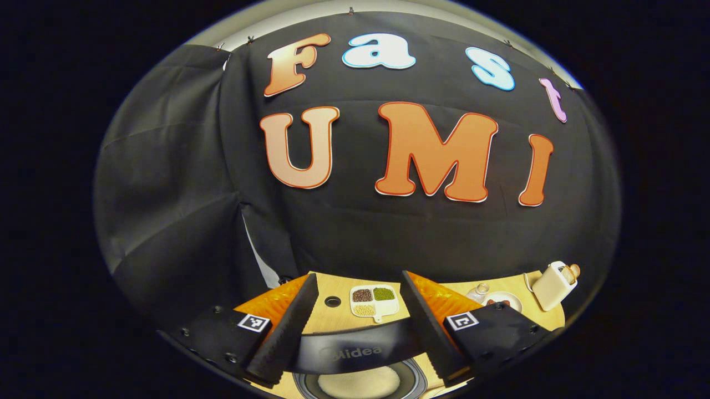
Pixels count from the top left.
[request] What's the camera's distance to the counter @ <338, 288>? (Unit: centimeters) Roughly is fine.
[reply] Around 56 centimeters
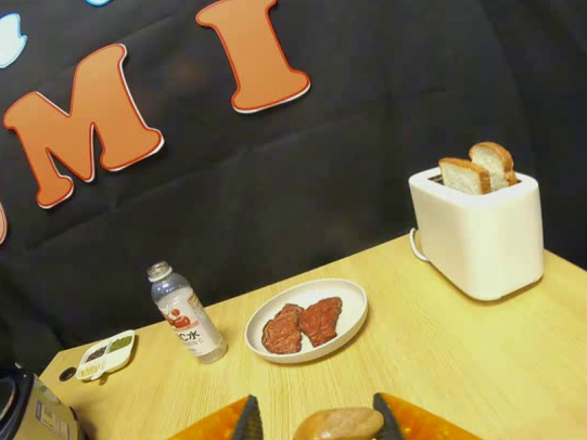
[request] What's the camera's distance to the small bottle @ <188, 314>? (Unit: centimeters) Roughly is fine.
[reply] Around 48 centimeters
